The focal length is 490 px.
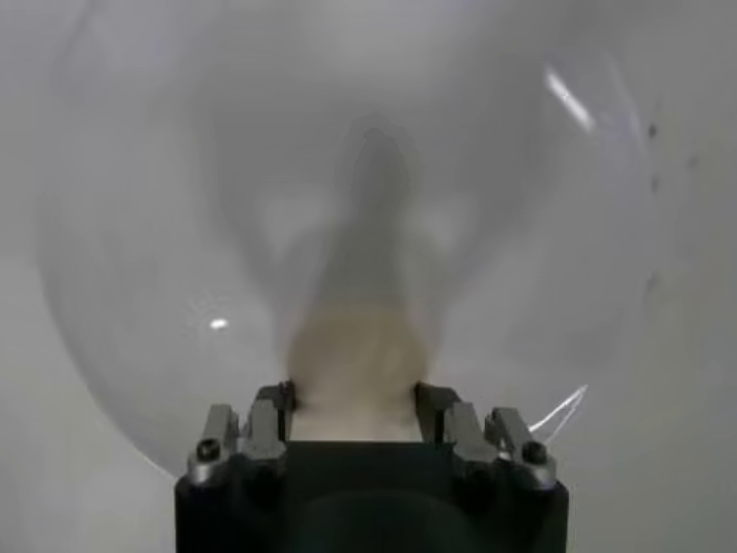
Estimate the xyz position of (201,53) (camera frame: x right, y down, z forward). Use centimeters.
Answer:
(-7.9, -10.5, 22.6)

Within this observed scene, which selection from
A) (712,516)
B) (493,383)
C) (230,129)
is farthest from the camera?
(712,516)

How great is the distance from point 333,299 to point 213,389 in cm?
8.0

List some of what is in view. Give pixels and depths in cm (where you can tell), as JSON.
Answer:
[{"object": "bun", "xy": [353, 368]}, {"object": "plate", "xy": [146, 269], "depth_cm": 24.4}]

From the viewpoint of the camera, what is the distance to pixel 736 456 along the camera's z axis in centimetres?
31.8

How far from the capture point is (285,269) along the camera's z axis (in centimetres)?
25.5

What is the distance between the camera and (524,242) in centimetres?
27.3

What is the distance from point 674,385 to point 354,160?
23.0 cm

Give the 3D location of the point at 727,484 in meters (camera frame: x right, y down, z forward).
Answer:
(0.221, 0.129, 0.320)

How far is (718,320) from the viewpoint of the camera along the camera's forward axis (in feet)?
0.993

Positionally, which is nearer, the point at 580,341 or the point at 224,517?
the point at 224,517

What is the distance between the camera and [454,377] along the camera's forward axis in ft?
0.913

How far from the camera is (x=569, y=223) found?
0.273 meters

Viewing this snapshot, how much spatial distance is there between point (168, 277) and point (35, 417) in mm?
103

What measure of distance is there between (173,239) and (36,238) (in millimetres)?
67

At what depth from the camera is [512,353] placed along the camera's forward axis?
0.925ft

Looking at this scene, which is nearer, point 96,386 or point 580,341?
point 96,386

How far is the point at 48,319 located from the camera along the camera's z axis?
23.8cm
